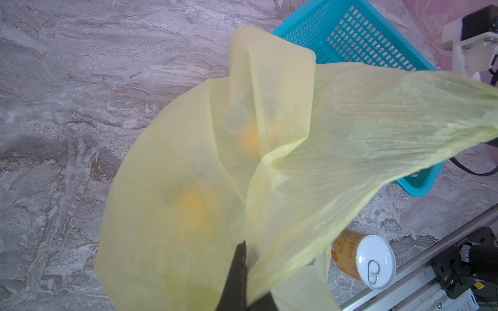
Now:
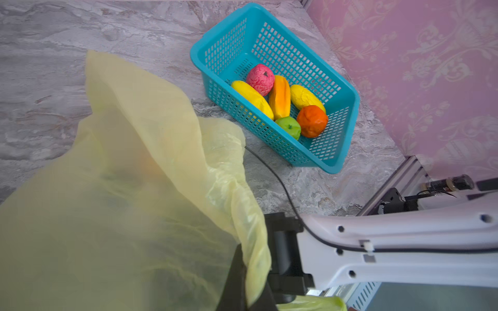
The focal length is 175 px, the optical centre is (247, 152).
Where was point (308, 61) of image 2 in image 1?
[396, 53]
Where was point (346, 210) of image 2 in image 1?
[416, 239]
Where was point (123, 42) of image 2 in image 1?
[201, 25]
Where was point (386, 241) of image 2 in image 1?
out of view
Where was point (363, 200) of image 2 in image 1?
[440, 232]
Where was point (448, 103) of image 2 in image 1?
out of view
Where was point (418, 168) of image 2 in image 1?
out of view
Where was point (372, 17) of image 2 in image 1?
out of view
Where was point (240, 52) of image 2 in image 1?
[314, 40]
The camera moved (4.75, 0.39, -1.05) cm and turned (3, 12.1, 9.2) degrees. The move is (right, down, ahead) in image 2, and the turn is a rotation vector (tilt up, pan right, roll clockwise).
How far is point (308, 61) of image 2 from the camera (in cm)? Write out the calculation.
In image 1: (396, 53)
Lens distortion: small, but non-square pixels can throw off triangulation
Estimated depth ~ 44.9 cm
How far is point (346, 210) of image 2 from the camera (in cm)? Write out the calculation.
In image 1: (416, 239)
Lens distortion: small, but non-square pixels can throw off triangulation
Estimated depth ~ 44.9 cm
